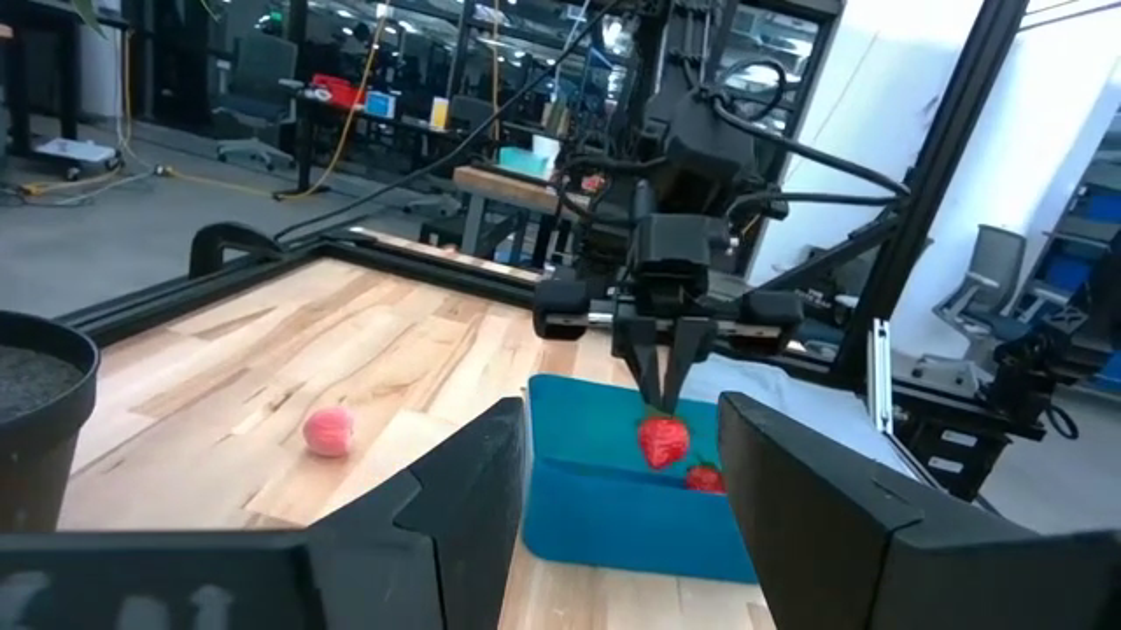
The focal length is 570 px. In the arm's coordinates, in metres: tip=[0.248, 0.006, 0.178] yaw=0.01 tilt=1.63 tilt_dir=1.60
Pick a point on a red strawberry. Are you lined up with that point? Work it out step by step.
Red strawberry: at (662, 434)
Where the gripper would land if lowered straight down: below the image
Gap right in the image ≈ 0.078 m
Gap up in the image ≈ 0.226 m
Image right, in the arm's axes = (cos(yaw), sin(yaw)) = (cos(0.01), sin(0.01)) = (1.000, 0.010)
Image up, in the arm's axes = (-sin(yaw), cos(yaw)) = (-0.010, 1.000)
Move = gap right * image right + gap up * image up = 0.078 * (1.000, 0.010) + 0.226 * (-0.010, 1.000) = (0.076, 0.227) m
Target = tip + move = (0.248, 0.006) + (0.076, 0.227) = (0.324, 0.233) m
Distance to move = sqrt(0.076^2 + 0.227^2) = 0.239 m
Lined up (within 0.02 m)? 0.239 >= 0.02, so no
